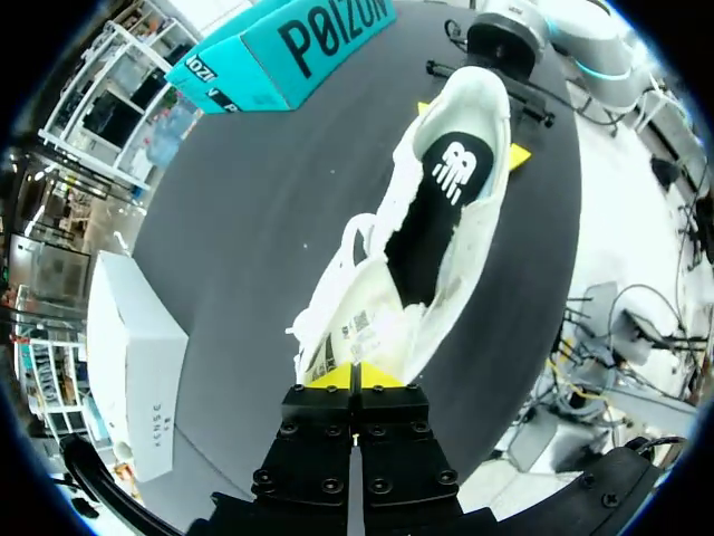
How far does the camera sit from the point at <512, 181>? 19.7 cm
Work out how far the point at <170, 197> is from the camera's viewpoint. 32.3 cm
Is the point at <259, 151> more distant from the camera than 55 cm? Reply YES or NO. NO
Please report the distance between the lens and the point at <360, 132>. 24.4 cm
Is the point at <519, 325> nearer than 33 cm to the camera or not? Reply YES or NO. YES
